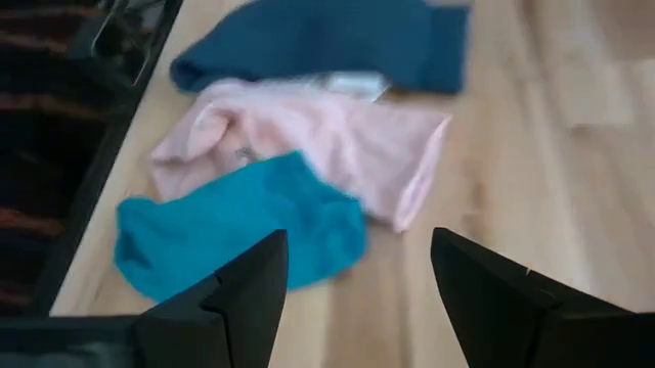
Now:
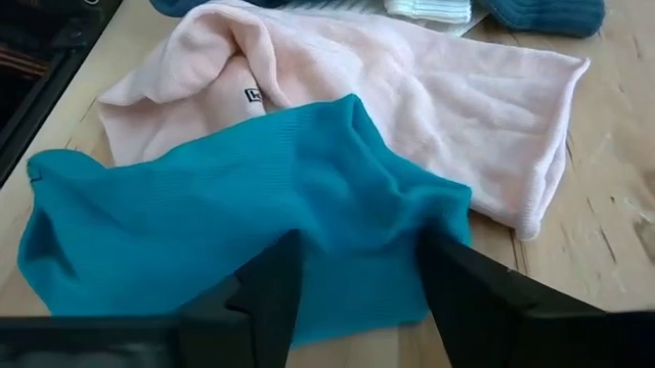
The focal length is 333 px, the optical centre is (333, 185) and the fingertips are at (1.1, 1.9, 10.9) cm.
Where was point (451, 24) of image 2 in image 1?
[369, 93]
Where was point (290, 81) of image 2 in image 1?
[265, 141]
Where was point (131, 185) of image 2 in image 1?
[174, 212]
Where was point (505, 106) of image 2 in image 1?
[397, 150]
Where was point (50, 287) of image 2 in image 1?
[133, 275]
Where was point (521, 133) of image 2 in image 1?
[403, 166]
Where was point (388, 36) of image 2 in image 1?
[328, 106]
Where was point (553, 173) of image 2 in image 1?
[419, 190]
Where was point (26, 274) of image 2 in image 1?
[120, 269]
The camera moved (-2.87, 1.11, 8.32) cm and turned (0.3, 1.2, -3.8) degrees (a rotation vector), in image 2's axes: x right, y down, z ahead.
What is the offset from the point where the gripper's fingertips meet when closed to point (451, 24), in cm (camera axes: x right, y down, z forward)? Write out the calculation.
Match in image 1: (369, 93)
Lens distortion: small
With the camera's turn undone = (369, 93) rotated by (-0.3, -1.2, 3.8) degrees = (368, 97)
Disparity in x = 368 − 451 = -83 px
Pixels from centre = 368 − 333 = 35 px
Depth = (focal length × move right − pixels from centre × move ahead) / disparity = (333 × (-2.87) − 35 × 8.32) / (-83) = (-955.71 − 291.2) / (-83) = -1246.91 / (-83) = 15.0 cm
Right of the camera = (x − centre x) × depth / focal length = (451 − 333) × 15.0 / 333 = 5.3 cm
Down from the camera = (y − centre y) × depth / focal length = (24 − 185) × 15.0 / 333 = -7.3 cm
From the fingertips = (right, down, depth) − fingertips = (5.3, -7.3, 15.0) − (1.1, 1.9, 10.9) = (4.2, -9.2, 4.1) cm
Is that point where the fingertips would close? no
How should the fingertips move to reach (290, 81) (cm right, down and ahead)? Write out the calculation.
Match in image 1: (265, 141)
Lens distortion: small
With the camera's turn undone = (265, 141) rotated by (-0.3, -1.2, 3.8) degrees = (261, 138)
Disparity in y = 138 − 81 = 57 px
Pixels from centre = 138 − 185 = -47 px
Depth = (focal length × move down − pixels from centre × move ahead) / disparity = (333 × 1.11 − (-47) × 8.32) / 57 = (369.63 − (-391.04)) / 57 = 760.67 / 57 = 13.3 cm
Right of the camera = (x − centre x) × depth / focal length = (290 − 333) × 13.3 / 333 = -1.7 cm
Down from the camera = (y − centre y) × depth / focal length = (81 − 185) × 13.3 / 333 = -4.2 cm
From the fingertips = (right, down, depth) − fingertips = (-1.7, -4.2, 13.3) − (1.1, 1.9, 10.9) = (-2.8, -6.1, 2.4) cm
Is that point where the fingertips would close? no
